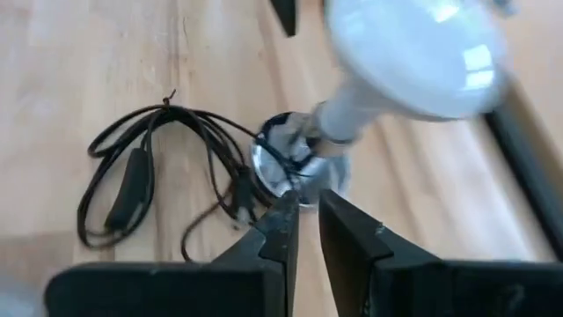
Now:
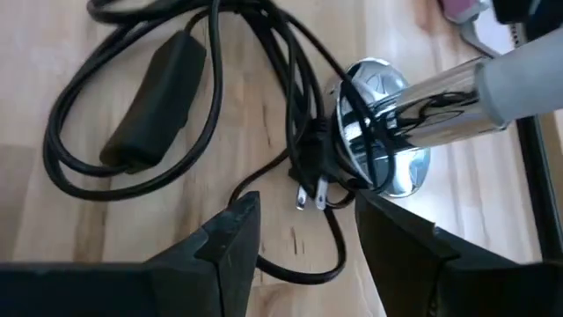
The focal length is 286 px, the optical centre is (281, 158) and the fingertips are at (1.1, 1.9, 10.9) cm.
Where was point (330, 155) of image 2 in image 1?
[249, 191]
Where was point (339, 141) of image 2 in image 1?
[256, 180]
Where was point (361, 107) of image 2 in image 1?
[275, 152]
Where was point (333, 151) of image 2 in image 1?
[253, 189]
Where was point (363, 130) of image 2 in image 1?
[281, 166]
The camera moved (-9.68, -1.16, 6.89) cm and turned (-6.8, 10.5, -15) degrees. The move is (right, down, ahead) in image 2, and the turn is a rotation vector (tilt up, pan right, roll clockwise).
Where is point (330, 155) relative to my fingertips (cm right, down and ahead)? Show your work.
In image 1: (249, 191)
Lens distortion: small
With the camera's turn undone = (249, 191) rotated by (6.8, -10.5, 15) degrees = (192, 141)
Parallax in x = 192 − 330 = -138 px
Pixels from centre = 192 − 281 = -89 px
Depth = (focal length × move right − pixels from centre × move ahead) ÷ parallax = (286 × (-9.68) − (-89) × 6.89) ÷ (-138) = (-2768.48 − (-613.21)) ÷ (-138) = -2155.27 ÷ (-138) = 15.6 cm
Right of the camera = (x − centre x) × depth ÷ focal length = (330 − 281) × 15.6 ÷ 286 = 2.7 cm
Down from the camera = (y − centre y) × depth ÷ focal length = (155 − 158) × 15.6 ÷ 286 = -0.2 cm
From the fingertips = (right, down, depth) − fingertips = (2.7, -0.2, 15.6) − (1.1, 1.9, 10.9) = (1.6, -2.1, 4.7) cm
Between the fingers? no
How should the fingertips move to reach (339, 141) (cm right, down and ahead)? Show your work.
In image 1: (256, 180)
Lens distortion: small
With the camera's turn undone = (256, 180) rotated by (6.8, -10.5, 15) degrees = (202, 132)
Parallax in x = 202 − 339 = -137 px
Pixels from centre = 202 − 281 = -79 px
Depth = (focal length × move right − pixels from centre × move ahead) ÷ parallax = (286 × (-9.68) − (-79) × 6.89) ÷ (-137) = (-2768.48 − (-544.31)) ÷ (-137) = -2224.17 ÷ (-137) = 16.2 cm
Right of the camera = (x − centre x) × depth ÷ focal length = (339 − 281) × 16.2 ÷ 286 = 3.3 cm
Down from the camera = (y − centre y) × depth ÷ focal length = (141 − 158) × 16.2 ÷ 286 = -1.0 cm
From the fingertips = (right, down, depth) − fingertips = (3.3, -1.0, 16.2) − (1.1, 1.9, 10.9) = (2.2, -2.9, 5.3) cm
Between the fingers? no
